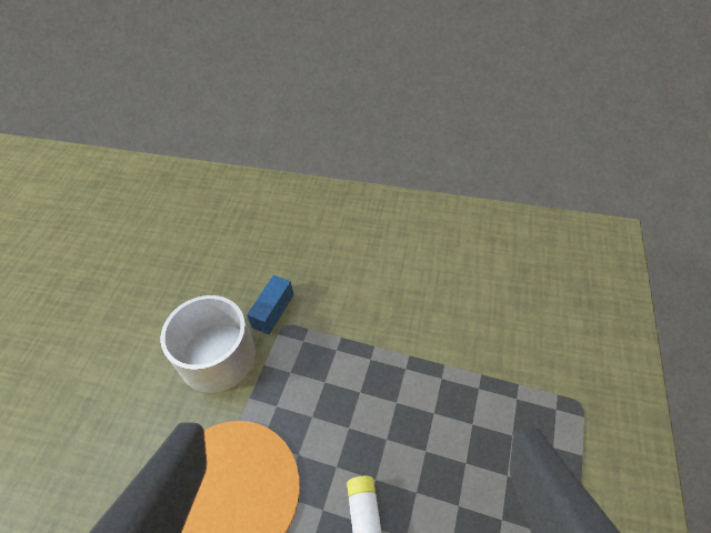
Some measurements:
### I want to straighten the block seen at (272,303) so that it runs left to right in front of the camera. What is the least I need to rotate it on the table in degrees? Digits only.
66

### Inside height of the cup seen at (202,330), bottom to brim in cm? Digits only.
4.3

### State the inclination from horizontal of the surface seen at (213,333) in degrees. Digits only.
1

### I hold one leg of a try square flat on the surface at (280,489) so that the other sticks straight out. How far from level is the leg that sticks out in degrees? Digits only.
90

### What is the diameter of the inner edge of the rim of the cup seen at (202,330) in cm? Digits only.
5.9

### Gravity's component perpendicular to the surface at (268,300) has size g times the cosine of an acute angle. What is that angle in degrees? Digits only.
0

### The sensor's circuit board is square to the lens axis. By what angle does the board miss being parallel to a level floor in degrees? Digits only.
36

